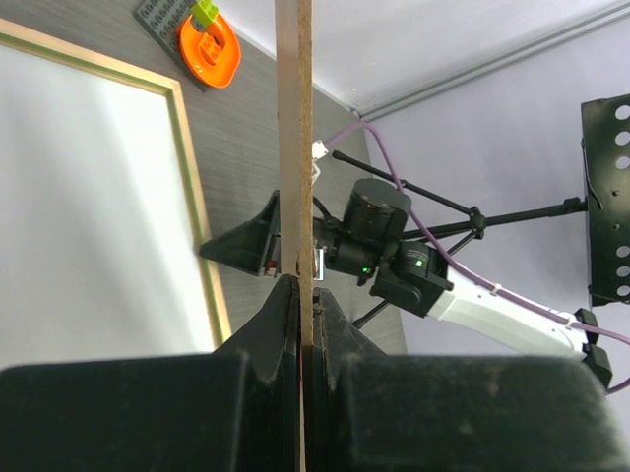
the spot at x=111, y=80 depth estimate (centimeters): 48
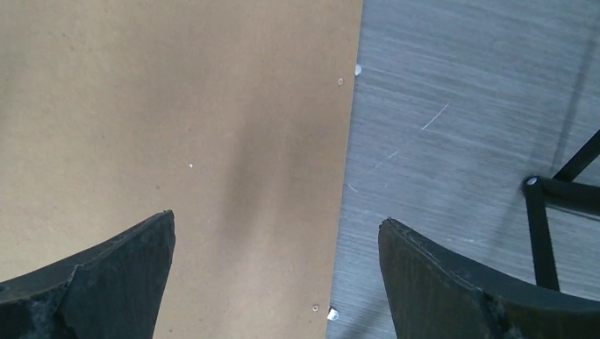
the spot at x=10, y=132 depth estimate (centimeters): 27
